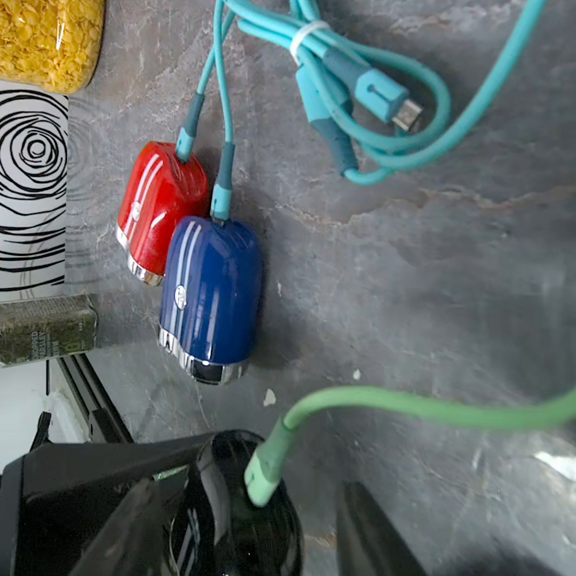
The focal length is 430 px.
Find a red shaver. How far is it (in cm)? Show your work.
Pixel: (169, 185)
Endpoints: (127, 253), (190, 157)
Size in the image = sqrt((190 - 127)^2 + (253 - 157)^2) = 115 px
True size ≈ 6.2 cm
Distance from the camera = focal length * true size / size in the image = 430 * 6.2 / 115 = 23.2 cm
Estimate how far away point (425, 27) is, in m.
0.128
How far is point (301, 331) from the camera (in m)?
0.180
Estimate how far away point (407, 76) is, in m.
0.128
